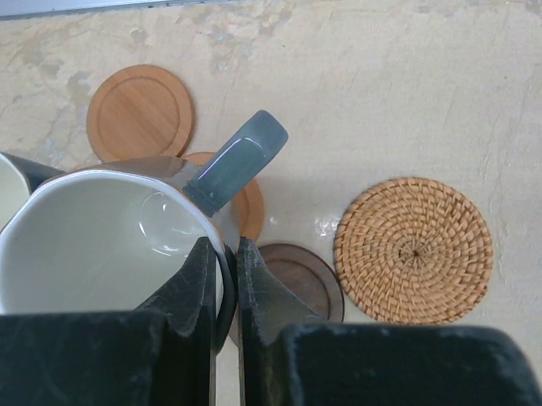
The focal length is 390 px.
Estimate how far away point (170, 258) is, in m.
0.184
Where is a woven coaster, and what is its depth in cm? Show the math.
Pixel: (415, 253)
Edge pixels: (334, 250), (491, 250)
Size in the image = 491 - 334 = 157 px
Real size ~ 10.7 cm
Distance = focal length * real size / size in the image = 390 * 10.7 / 157 = 26.6 cm
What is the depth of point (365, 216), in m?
0.283
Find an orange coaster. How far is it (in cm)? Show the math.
Pixel: (140, 114)
Edge pixels: (88, 116), (192, 107)
Size in the image = sqrt((192 - 88)**2 + (116 - 107)**2) = 104 px
Real size ~ 8.8 cm
Distance = focal length * real size / size in the image = 390 * 8.8 / 104 = 33.0 cm
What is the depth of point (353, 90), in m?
0.294
